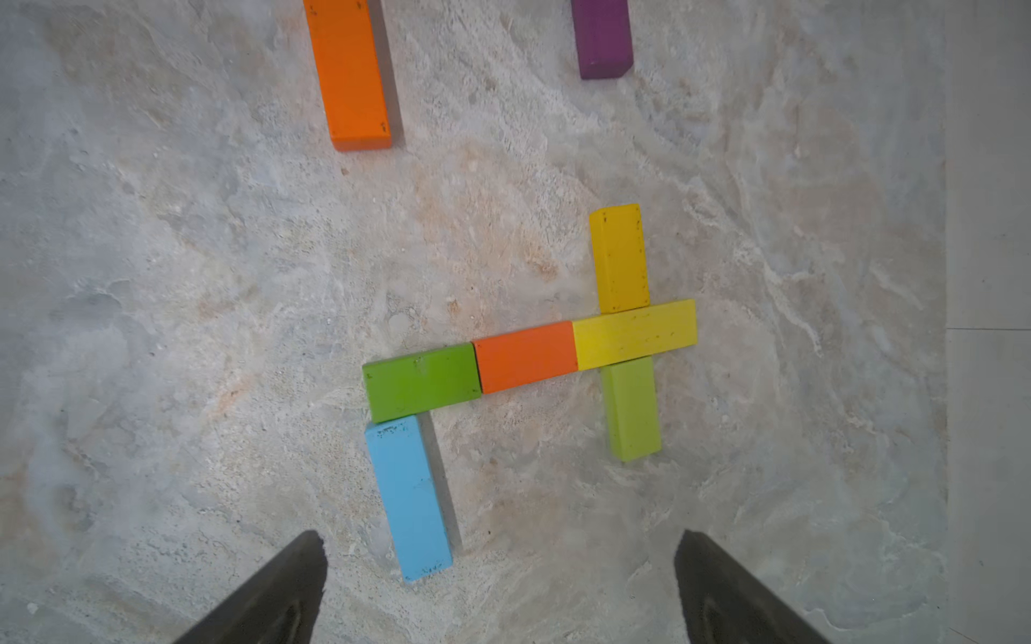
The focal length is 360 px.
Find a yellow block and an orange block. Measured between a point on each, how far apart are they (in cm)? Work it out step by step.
Yellow block: at (614, 338), depth ≈ 23.2 cm
Orange block: at (528, 356), depth ≈ 21.3 cm
Difference in the image plane ≈ 5.8 cm
Depth difference = 23.2 - 21.3 = 1.9 cm
Straight-line distance = √(difference in the image plane² + depth difference²) = √(5.8² + 1.9²) = 6.1 cm
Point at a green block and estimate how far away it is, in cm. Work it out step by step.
Location: (416, 383)
Edge pixels: (367, 394), (477, 371)
Size in the image = √((477 - 367)² + (394 - 371)²) = 112 px
Physical size ≈ 6.1 cm
Distance from the camera = focal length · physical size / size in the image = 360 · 6.1 / 112 = 19.6 cm
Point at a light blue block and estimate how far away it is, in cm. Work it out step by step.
Location: (406, 488)
Edge pixels: (389, 421), (429, 574)
Size in the image = √((429 - 389)² + (574 - 421)²) = 158 px
Physical size ≈ 8.8 cm
Distance from the camera = focal length · physical size / size in the image = 360 · 8.8 / 158 = 20.1 cm
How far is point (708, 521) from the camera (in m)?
0.284
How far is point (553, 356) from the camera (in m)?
0.218
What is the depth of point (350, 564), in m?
0.212
